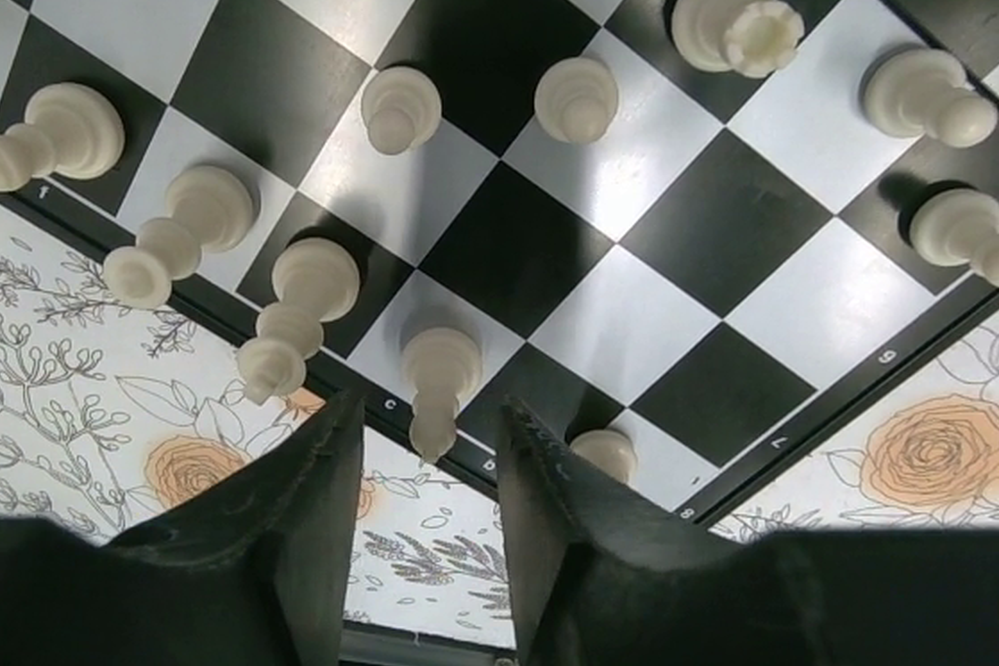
To centre the white pawn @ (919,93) in view, should the wrist camera pan left or right?
Answer:
right
Does moving the white pawn to the image centre require decreasing its x-coordinate?
Answer:
yes
